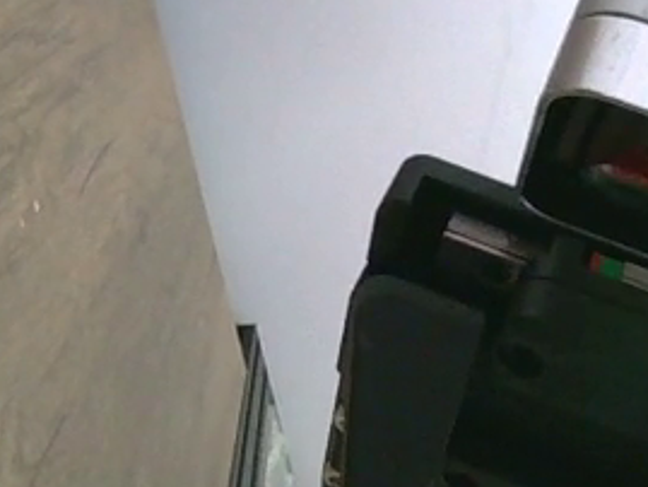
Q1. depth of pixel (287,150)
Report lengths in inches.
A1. In camera coordinates, pixel (287,150) has a depth of 28.0 inches.

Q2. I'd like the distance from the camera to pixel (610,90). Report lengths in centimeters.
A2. In camera coordinates, pixel (610,90) has a depth of 9.5 centimeters.

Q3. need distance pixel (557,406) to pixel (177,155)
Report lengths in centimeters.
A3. From pixel (557,406) to pixel (177,155) it is 48.4 centimeters.

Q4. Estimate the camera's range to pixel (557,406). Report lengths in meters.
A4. The distance between the lens and pixel (557,406) is 0.155 meters.

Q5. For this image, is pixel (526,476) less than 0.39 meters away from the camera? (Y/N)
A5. Y.

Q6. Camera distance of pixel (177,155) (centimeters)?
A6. The camera is separated from pixel (177,155) by 61.3 centimeters.

